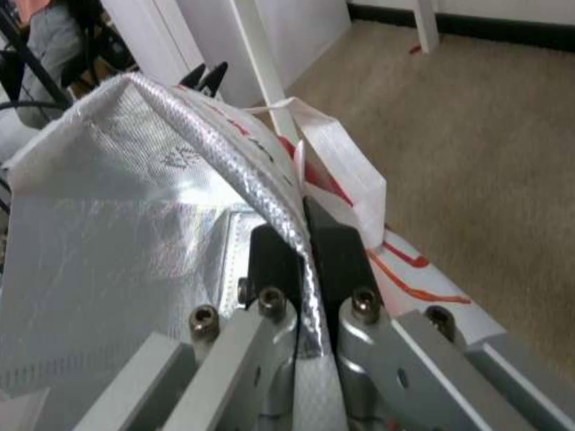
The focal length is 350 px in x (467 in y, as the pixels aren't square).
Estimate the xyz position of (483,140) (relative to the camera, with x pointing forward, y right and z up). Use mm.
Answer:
(804, 446, 129)

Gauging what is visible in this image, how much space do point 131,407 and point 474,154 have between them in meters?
0.86

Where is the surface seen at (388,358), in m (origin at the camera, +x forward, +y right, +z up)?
(0.086, 0.024, -0.026)

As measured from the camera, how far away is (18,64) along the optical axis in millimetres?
1630

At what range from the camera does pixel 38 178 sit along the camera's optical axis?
0.510ft

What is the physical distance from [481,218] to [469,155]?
0.489 feet

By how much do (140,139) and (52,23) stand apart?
193.1 cm

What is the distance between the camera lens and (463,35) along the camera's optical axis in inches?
40.87

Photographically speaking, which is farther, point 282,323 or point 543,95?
point 543,95

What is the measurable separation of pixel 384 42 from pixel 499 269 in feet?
2.65

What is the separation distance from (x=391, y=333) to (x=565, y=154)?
0.81 meters

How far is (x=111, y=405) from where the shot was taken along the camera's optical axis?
0.217 feet

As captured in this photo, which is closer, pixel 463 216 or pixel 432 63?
pixel 463 216

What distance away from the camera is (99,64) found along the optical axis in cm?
184.7

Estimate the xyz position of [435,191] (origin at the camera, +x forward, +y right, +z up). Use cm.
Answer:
(78.7, 32.9, 4.0)

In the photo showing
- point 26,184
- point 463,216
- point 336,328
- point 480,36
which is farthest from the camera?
point 480,36

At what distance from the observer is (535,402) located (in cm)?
7.0

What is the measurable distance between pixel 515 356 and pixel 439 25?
47.21 inches

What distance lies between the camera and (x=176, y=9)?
1.09m

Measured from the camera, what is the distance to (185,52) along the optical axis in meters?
1.14

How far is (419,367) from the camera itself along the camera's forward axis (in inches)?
3.00

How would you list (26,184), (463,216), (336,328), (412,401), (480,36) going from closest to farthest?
(412,401) → (336,328) → (26,184) → (463,216) → (480,36)

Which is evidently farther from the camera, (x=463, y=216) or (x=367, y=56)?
(x=367, y=56)
